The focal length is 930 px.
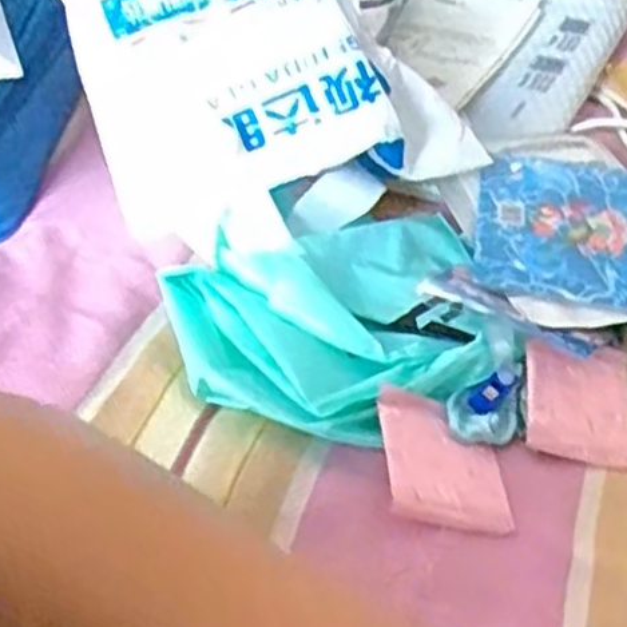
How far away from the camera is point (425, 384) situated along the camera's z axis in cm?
43.1

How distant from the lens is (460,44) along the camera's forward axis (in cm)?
66.5

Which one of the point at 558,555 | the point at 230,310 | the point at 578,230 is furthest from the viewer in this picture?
the point at 578,230

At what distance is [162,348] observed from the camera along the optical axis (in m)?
0.470

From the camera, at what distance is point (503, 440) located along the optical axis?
42.0cm

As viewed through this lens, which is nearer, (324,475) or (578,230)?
(324,475)

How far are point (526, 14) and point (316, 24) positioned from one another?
11.48 inches

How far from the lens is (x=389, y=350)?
44.3 centimetres

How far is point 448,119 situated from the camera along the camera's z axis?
50.9cm

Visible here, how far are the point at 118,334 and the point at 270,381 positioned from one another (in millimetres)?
99

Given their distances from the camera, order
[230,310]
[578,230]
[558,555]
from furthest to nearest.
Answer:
[578,230] → [230,310] → [558,555]

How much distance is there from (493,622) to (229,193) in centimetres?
24.7

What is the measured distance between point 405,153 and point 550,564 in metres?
0.230

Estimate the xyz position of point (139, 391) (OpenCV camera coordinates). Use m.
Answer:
(-0.082, 0.038, 0.447)

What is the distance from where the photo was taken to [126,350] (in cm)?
46.9

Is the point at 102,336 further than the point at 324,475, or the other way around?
the point at 102,336

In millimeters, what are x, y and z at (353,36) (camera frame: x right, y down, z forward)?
(20, -132, 464)

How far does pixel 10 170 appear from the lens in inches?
20.85

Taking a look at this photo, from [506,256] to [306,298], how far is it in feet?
0.347

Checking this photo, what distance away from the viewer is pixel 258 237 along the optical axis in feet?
1.549

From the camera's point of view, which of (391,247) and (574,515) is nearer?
(574,515)

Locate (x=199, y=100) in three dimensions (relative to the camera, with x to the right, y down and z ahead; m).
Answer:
(-0.055, -0.103, 0.473)

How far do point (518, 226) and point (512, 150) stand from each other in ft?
0.271
